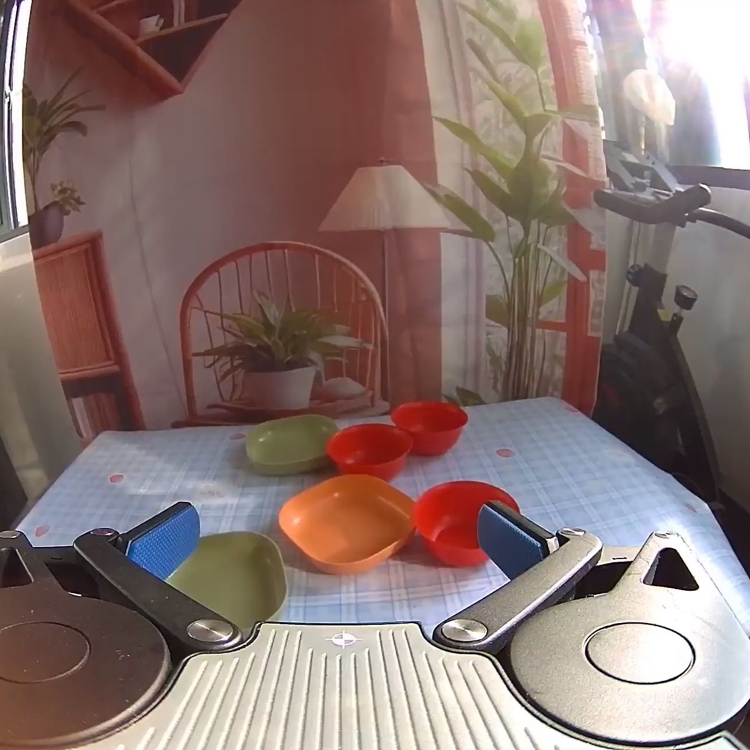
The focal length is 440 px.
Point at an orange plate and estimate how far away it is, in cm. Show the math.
Location: (347, 522)
Edge pixels: (301, 549), (401, 492)
Size in the image = sqrt((401 - 301)**2 + (549 - 492)**2) = 115 px
True size ~ 13.5 cm
Depth = focal length * true size / size in the image = 440 * 13.5 / 115 = 51.7 cm
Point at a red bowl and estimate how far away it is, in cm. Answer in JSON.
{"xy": [446, 511], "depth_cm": 48.3}
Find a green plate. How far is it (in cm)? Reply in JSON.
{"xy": [292, 443], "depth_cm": 69.6}
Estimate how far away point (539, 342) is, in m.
0.830
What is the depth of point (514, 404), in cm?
75.5
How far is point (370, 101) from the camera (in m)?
0.634
